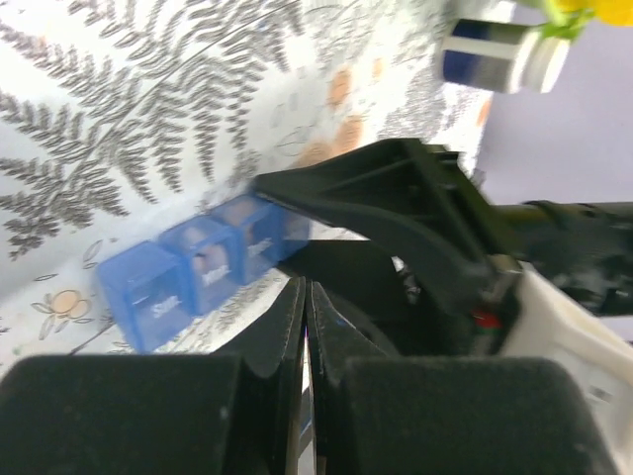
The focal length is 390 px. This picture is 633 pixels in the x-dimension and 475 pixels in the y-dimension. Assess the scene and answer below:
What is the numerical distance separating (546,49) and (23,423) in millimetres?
356

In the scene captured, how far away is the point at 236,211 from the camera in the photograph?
0.616 feet

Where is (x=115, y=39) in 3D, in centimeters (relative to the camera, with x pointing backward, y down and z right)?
(-12.5, -6.6, -6.3)

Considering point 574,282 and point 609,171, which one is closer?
point 574,282

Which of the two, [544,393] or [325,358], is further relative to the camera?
[325,358]

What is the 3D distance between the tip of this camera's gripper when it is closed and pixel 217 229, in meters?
0.05

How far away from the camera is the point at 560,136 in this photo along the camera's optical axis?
52.6 cm

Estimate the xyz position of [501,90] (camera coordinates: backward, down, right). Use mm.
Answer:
(-312, -122, 157)

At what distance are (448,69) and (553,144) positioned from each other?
31.0 centimetres

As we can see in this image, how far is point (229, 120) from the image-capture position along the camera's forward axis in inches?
6.94

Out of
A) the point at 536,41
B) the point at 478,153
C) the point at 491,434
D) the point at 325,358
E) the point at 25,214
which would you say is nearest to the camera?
the point at 491,434

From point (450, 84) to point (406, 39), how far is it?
12.3 centimetres

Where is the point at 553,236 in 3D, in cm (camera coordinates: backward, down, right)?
(-16.5, -0.2, 10.5)

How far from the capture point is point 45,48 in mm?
111

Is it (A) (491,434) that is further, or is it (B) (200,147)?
(B) (200,147)

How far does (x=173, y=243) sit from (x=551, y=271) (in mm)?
159

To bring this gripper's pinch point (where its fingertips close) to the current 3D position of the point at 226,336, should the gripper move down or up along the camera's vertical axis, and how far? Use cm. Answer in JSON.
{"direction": "down", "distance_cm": 4.2}

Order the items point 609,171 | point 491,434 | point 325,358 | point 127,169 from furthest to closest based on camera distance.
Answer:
point 609,171 > point 127,169 > point 325,358 > point 491,434

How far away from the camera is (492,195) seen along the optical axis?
2.164 feet

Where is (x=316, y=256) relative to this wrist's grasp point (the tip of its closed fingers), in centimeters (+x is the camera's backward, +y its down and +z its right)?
(-7.2, -0.9, 0.6)

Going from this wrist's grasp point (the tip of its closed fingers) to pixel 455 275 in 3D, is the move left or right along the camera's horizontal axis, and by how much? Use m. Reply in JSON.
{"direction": "right", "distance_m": 0.049}

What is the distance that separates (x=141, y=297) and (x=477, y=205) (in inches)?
5.42

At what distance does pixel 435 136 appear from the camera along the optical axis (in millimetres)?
399

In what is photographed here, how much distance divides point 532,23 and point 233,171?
46.8 cm

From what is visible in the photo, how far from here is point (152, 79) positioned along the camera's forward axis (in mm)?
140

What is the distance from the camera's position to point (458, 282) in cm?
12.5

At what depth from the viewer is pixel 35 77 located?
112 mm
